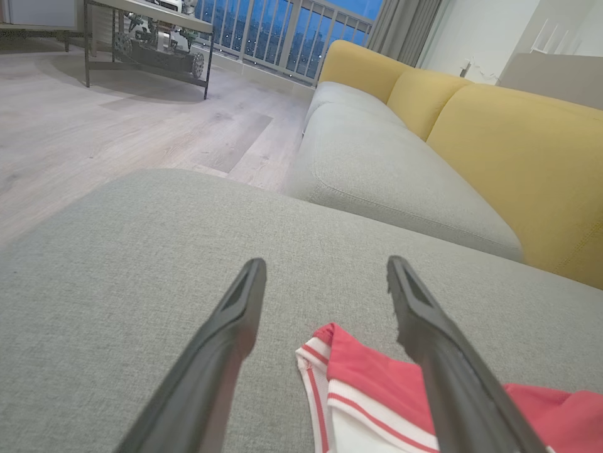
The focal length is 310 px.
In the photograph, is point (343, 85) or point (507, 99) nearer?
point (507, 99)

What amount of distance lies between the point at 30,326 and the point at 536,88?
1734 millimetres

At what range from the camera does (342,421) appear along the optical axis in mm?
171

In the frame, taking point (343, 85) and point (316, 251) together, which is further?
point (343, 85)

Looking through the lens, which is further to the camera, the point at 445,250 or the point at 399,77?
the point at 399,77

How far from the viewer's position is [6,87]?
1320 millimetres

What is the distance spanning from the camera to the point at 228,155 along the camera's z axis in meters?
1.387

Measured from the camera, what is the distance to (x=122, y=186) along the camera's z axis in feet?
1.218

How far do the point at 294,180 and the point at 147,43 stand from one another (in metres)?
2.232

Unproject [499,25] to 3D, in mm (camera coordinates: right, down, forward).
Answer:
(1154, -1179, 1639)

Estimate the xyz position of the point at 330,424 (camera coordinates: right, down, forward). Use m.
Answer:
(0.017, 0.113, 0.176)

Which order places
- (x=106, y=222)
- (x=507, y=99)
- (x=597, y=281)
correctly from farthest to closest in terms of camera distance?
(x=507, y=99)
(x=597, y=281)
(x=106, y=222)

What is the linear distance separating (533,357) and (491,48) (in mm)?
1999

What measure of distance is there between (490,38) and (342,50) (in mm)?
1029

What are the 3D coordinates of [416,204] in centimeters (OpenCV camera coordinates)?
(24.8, -4.9, 64.8)

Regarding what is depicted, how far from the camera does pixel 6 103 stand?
1209 millimetres

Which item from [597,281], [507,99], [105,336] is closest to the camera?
[105,336]

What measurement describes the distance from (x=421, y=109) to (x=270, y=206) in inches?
61.66

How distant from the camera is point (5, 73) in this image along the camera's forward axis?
1.444 meters

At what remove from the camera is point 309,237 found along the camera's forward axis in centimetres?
35.8

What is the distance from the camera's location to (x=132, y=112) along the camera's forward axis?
58.87 inches

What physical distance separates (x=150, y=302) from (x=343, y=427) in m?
0.157

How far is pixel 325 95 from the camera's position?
5.493 feet
